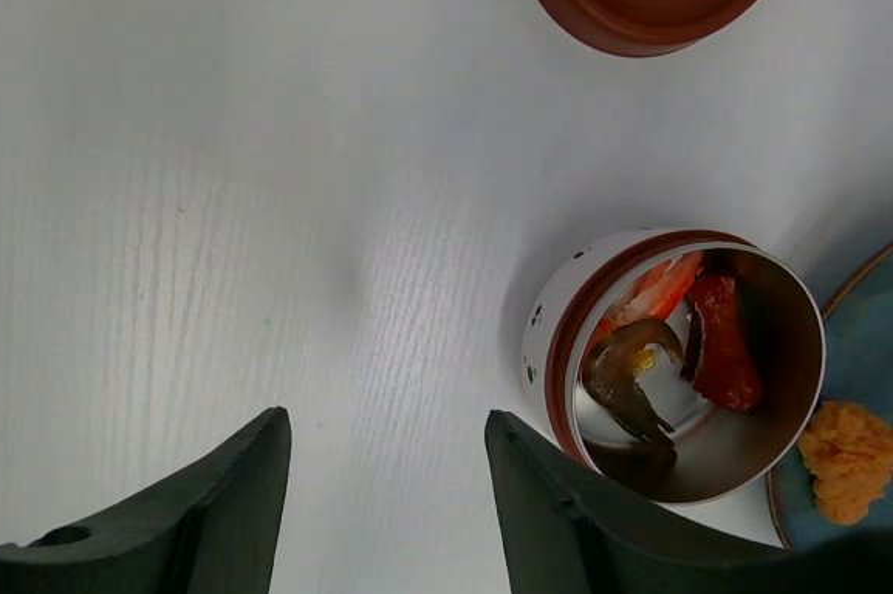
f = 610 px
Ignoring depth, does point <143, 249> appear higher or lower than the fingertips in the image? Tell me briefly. In the image, point <143, 249> appears higher than the fingertips.
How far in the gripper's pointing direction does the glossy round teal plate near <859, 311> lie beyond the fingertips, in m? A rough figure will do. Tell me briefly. Looks like 0.12 metres.
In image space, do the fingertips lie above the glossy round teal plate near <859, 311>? No.
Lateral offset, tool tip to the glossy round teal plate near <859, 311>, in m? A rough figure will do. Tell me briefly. 0.22 metres right, roughly.
